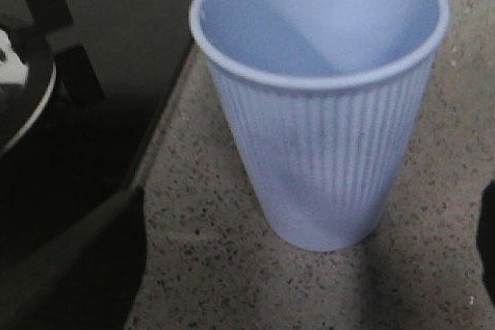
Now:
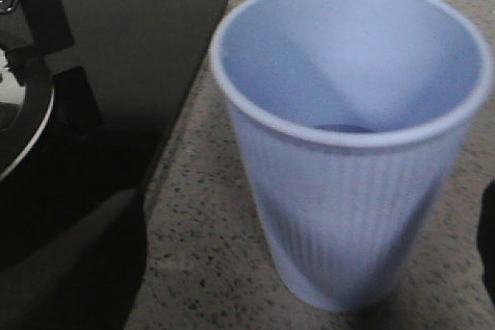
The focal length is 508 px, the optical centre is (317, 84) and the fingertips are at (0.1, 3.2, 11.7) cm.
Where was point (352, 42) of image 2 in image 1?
[326, 4]
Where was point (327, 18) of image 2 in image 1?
out of view
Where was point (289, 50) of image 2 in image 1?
[267, 13]
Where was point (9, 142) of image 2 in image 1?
[12, 117]
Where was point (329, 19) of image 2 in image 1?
out of view
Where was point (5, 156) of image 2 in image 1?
[7, 132]
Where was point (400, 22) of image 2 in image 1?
out of view
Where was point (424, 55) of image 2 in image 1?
[393, 12]
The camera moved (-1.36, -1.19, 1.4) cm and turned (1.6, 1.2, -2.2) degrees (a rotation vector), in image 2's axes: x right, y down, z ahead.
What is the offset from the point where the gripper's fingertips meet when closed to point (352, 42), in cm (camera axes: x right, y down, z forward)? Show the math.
Same point in image 1: (326, 4)
Lens distortion: small
Without the rotation = (326, 4) rotated by (-1.6, -1.2, 2.2) degrees = (318, 19)
Disparity in x = 318 − 352 = -34 px
Pixels from centre = 318 − 317 = 1 px
Depth = (focal length × move right − pixels from centre × move ahead) / disparity = (508 × (-1.36) − 1 × 1.4) / (-34) = (-690.88 − 1.4) / (-34) = -692.28 / (-34) = 20.4 cm
Right of the camera = (x − centre x) × depth / focal length = (352 − 317) × 20.4 / 508 = 1.4 cm
Down from the camera = (y − centre y) × depth / focal length = (42 − 84) × 20.4 / 508 = -1.7 cm
From the fingertips = (right, down, depth) − fingertips = (1.4, -1.7, 20.4) − (0.1, 3.2, 11.7) = (1.3, -4.9, 8.7) cm
If I closed now, would that point be between the fingertips? no
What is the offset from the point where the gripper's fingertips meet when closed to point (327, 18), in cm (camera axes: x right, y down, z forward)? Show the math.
Same point in image 1: out of view, so can't triangulate
Estimated depth ≈ 19.4 cm
Right of the camera = (x − centre x) × depth / focal length = (327 − 317) × 19.4 / 508 = 0.4 cm
Down from the camera = (y − centre y) × depth / focal length = (18 − 84) × 19.4 / 508 = -2.5 cm
From the fingertips = (right, down, depth) − fingertips = (0.4, -2.5, 19.4) − (0.1, 3.2, 11.7) = (0.3, -5.7, 7.7) cm
If I closed now, would that point be between the fingertips? no
